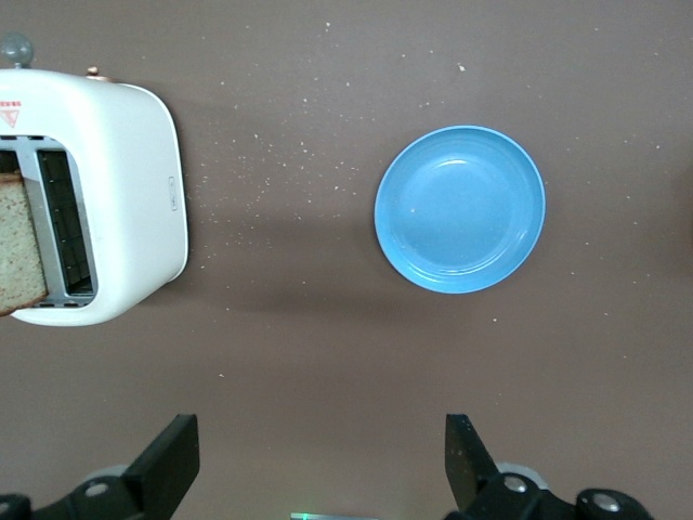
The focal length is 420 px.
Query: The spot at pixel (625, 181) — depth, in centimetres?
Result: 50.2 cm
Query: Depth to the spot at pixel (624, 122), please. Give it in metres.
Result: 0.482 m
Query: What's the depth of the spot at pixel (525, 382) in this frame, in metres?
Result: 0.583 m
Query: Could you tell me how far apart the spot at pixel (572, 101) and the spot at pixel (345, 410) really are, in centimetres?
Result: 48.8 cm
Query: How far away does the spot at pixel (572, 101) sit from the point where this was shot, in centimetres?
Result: 47.6 cm
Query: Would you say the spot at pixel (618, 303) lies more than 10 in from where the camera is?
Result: yes
